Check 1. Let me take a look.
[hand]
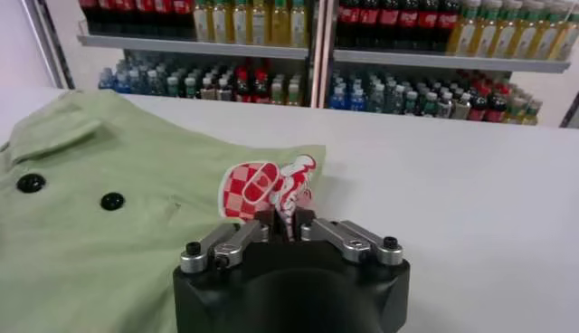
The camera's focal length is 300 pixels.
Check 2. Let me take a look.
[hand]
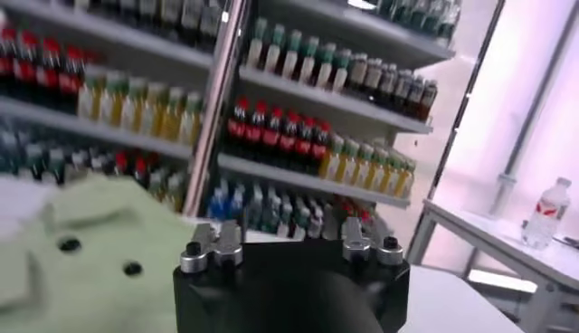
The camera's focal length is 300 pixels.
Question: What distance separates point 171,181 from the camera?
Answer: 1.22 metres

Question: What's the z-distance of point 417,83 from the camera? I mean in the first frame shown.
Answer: 1.35 metres

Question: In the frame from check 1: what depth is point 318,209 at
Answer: 0.25 metres

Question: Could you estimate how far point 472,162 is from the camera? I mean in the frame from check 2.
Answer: 2.12 metres

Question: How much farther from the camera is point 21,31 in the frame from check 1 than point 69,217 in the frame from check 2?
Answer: 1.55 metres

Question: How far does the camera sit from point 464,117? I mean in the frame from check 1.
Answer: 1.24 metres

